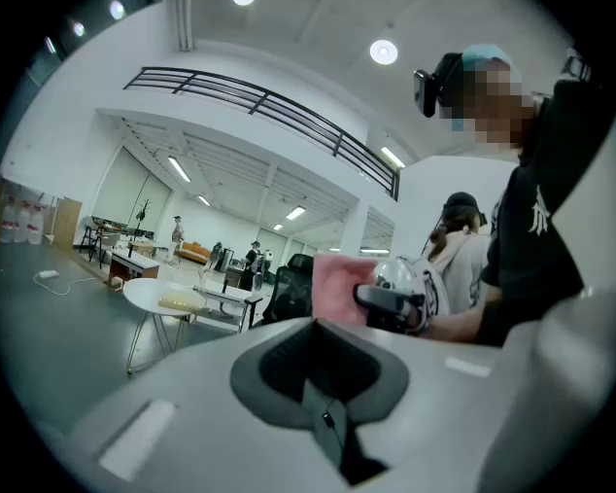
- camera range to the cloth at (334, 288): 16 centimeters
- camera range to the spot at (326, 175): 208 centimeters
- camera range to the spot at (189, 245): 578 centimeters
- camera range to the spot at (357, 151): 258 centimeters
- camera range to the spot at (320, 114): 249 centimeters
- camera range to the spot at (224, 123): 151 centimeters
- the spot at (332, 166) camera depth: 212 centimeters
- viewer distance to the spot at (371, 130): 339 centimeters
